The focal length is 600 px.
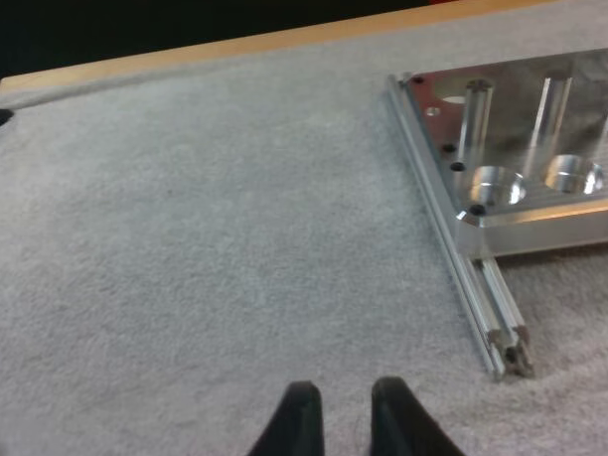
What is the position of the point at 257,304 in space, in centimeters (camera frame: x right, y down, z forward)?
(-3.3, 5.4, 42.6)

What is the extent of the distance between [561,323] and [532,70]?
0.23m

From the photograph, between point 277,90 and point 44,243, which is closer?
point 44,243

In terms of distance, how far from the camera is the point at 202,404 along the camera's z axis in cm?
37.3

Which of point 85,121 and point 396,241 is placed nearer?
point 396,241

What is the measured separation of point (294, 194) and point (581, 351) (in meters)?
0.25

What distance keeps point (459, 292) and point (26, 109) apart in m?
0.49

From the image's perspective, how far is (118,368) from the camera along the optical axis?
0.40m

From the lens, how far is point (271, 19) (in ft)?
3.22

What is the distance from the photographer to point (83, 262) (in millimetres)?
475

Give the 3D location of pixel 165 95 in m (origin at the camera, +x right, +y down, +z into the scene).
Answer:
(-0.145, -0.138, 0.642)

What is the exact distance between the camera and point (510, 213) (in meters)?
0.39

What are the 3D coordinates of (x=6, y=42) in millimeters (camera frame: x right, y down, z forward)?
(-460, -288, 961)

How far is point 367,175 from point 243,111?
0.530 feet

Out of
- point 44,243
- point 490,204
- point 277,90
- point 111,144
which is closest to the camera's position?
point 490,204

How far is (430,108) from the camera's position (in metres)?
0.48

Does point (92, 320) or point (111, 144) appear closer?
point (92, 320)

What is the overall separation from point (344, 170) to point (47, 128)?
31.0 centimetres

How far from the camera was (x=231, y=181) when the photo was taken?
530 mm

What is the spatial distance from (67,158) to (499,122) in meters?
0.39

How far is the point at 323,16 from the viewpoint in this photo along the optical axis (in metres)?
0.99

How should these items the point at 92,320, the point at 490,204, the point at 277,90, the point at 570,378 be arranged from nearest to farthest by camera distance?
1. the point at 570,378
2. the point at 490,204
3. the point at 92,320
4. the point at 277,90

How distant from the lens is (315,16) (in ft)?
3.25
